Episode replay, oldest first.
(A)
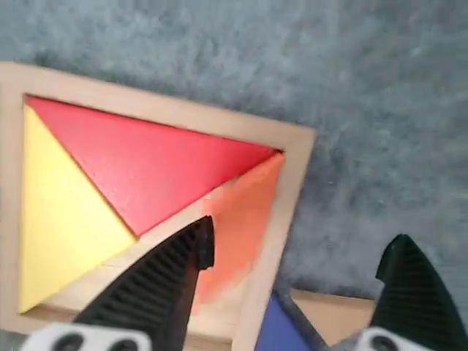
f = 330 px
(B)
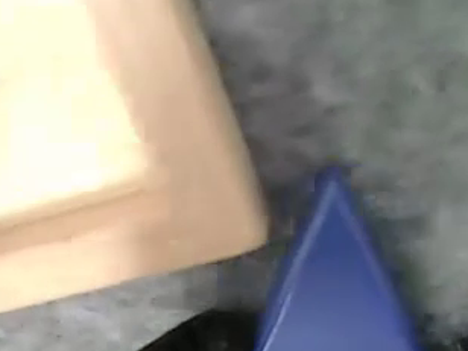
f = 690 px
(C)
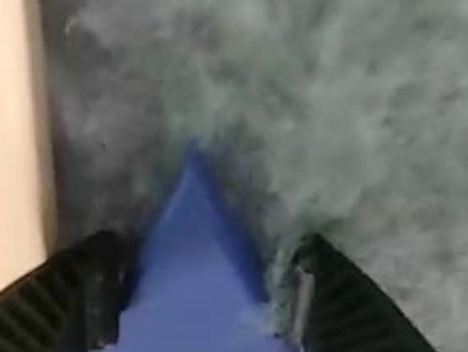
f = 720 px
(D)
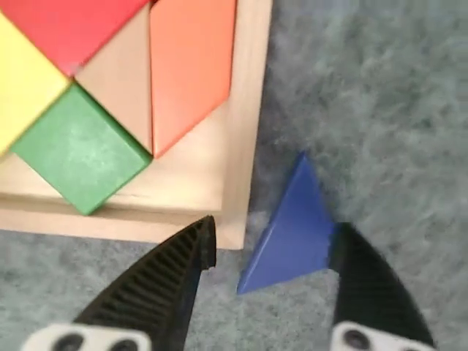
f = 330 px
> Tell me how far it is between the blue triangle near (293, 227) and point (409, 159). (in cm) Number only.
5.3
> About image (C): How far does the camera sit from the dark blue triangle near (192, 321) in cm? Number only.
12.9
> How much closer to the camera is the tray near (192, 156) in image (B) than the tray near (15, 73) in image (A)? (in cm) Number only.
2.6
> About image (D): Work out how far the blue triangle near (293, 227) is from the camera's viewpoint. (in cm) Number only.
14.1
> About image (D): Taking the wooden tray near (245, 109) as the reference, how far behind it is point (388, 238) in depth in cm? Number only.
2.8
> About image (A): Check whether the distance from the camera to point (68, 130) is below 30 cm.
yes
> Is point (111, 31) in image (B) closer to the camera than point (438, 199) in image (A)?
yes
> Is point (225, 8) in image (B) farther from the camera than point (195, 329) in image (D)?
no
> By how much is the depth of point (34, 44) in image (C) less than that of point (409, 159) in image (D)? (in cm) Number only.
3.6
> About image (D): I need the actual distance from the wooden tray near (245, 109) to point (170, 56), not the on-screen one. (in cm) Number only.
3.1
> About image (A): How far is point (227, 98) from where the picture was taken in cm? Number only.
13.9
